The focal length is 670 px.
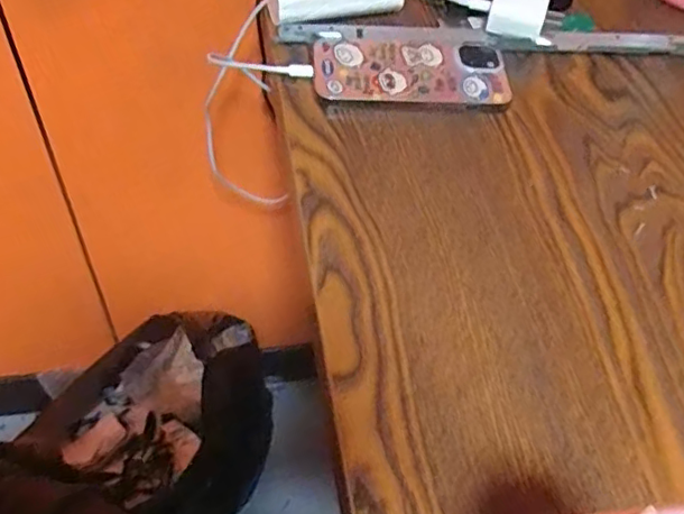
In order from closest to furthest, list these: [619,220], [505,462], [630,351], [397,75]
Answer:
[505,462] → [630,351] → [619,220] → [397,75]

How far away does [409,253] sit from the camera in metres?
0.399

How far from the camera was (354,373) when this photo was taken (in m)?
0.350

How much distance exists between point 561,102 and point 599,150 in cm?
5.2

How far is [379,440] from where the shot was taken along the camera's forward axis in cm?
33.0

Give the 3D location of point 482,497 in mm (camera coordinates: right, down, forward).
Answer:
(67, 114, 317)

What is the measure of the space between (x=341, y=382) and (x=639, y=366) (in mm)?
166

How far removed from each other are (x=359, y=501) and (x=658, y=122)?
1.150ft

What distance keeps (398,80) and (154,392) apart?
55.0 centimetres

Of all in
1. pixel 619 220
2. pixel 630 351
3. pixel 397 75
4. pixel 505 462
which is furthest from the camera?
pixel 397 75

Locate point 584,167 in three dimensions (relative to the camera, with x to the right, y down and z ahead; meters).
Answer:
(0.165, -0.061, 0.454)

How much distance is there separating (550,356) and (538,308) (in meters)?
0.030

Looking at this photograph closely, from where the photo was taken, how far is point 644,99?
0.497 meters

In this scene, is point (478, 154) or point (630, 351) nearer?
point (630, 351)

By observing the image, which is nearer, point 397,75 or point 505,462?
point 505,462

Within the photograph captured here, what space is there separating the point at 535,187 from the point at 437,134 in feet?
0.247

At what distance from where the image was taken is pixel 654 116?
487 millimetres

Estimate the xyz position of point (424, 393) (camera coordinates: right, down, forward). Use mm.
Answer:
(43, 71, 348)

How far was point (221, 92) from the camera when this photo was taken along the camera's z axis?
64.8 cm

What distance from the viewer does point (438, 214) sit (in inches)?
16.45

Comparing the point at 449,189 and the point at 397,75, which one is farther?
the point at 397,75

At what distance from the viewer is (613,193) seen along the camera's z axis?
17.29 inches

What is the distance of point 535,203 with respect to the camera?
1.415 ft
